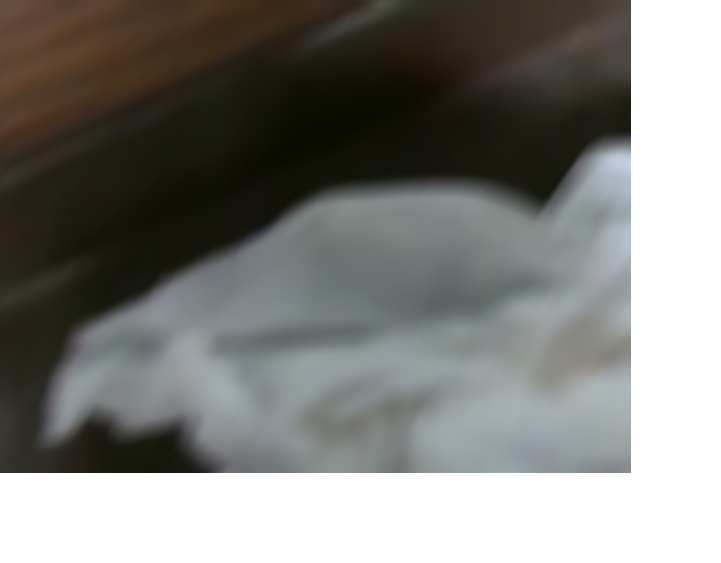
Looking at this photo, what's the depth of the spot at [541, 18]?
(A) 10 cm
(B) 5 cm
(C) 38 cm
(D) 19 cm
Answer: A
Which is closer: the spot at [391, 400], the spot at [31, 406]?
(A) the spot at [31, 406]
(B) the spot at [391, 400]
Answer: B
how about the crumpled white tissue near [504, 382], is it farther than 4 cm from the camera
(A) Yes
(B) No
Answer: A
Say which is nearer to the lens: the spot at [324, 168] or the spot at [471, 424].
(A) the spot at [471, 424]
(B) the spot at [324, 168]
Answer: A
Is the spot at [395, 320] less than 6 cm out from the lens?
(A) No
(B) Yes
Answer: A
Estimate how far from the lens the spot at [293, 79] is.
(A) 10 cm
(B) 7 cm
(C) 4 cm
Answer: A
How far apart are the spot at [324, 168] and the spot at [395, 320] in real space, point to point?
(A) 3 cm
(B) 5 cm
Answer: A
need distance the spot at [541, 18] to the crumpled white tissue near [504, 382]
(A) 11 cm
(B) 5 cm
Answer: B
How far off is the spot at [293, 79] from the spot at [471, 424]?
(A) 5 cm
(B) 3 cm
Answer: A
